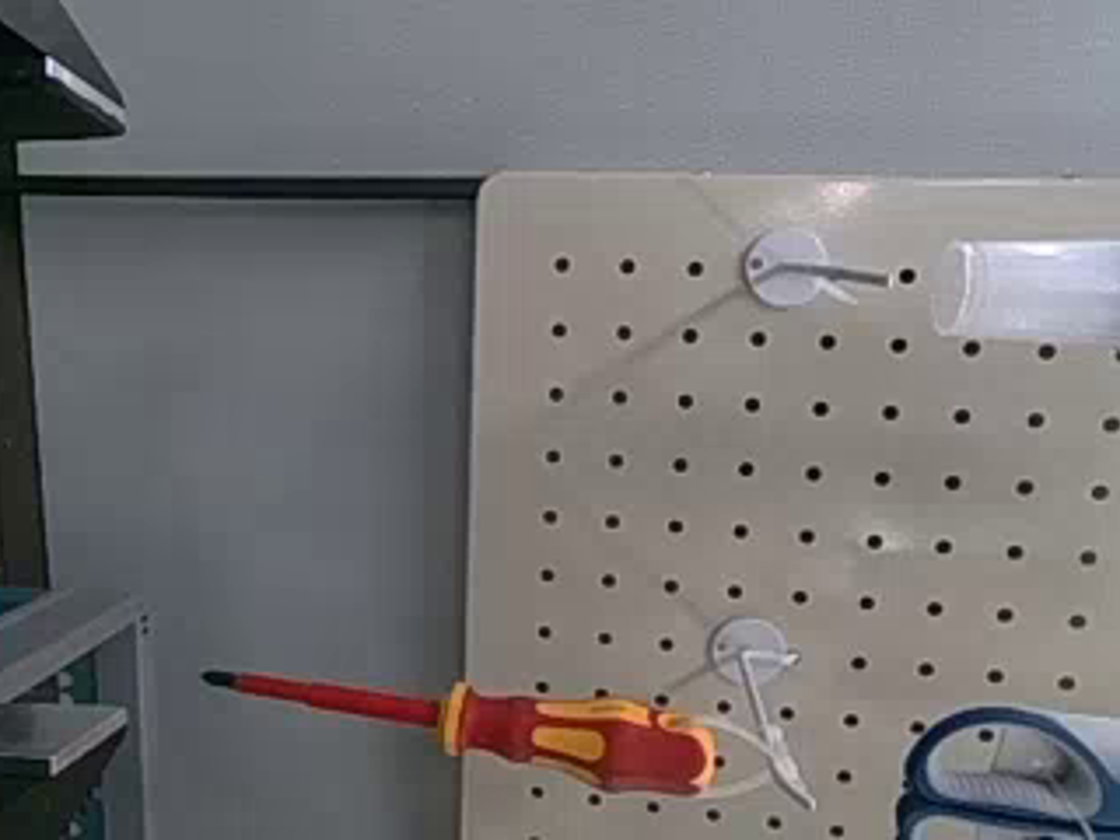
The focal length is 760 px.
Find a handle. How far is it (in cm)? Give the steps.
Position in the image: (631, 747)
Opposite edges: (441, 727), (713, 755)
Span in pixels = sqrt((713 - 441)**2 + (755 - 727)**2) = 273 px
Actual span ~ 9.7 cm
Distance = focal length * actual span / span in pixels = 760 * 9.7 / 273 = 27.0 cm
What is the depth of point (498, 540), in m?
0.362
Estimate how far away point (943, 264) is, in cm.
23.7
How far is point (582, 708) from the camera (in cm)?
27.8
